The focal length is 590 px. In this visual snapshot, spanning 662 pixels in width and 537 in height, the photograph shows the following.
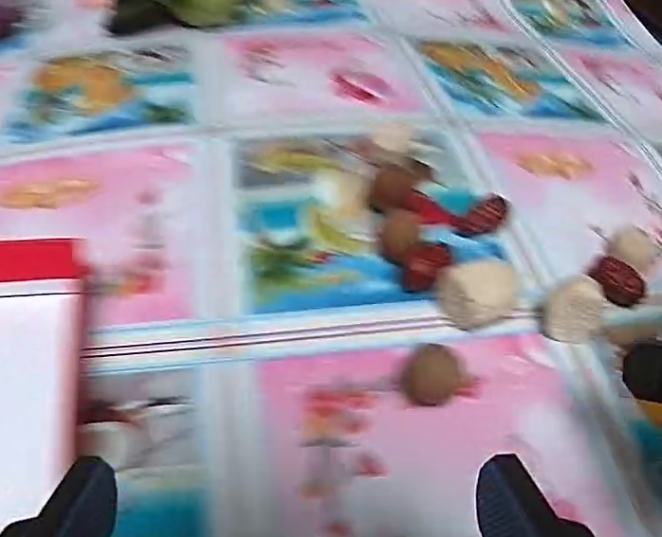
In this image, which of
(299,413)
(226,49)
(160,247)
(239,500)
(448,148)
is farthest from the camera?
(226,49)

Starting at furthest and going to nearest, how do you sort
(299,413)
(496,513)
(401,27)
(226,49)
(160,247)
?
(401,27), (226,49), (160,247), (299,413), (496,513)

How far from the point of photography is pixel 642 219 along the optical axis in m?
0.30

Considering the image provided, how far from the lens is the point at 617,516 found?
17.4 centimetres

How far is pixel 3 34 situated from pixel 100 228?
0.31 m

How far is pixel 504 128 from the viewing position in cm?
34.3

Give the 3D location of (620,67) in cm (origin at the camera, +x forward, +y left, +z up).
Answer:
(45.4, -25.9, 18.2)

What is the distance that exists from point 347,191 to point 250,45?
0.18m

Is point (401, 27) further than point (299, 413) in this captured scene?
Yes

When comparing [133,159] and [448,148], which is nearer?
[133,159]

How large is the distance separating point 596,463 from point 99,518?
0.17m

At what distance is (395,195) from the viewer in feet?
0.87

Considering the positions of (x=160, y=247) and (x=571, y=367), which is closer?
(x=571, y=367)

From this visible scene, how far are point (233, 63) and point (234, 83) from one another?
31 mm

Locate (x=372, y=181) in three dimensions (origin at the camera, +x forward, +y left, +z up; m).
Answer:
(0.265, -0.019, 0.040)

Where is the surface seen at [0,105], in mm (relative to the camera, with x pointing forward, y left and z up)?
(333, 217, 113)

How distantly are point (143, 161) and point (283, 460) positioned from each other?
0.596ft

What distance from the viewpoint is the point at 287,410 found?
19.8cm

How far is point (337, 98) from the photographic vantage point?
1.153 ft

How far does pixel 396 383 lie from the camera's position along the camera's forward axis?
0.688 ft

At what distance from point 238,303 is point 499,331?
10.7cm

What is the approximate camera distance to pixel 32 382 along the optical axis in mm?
190

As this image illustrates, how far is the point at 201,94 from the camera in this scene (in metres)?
0.34
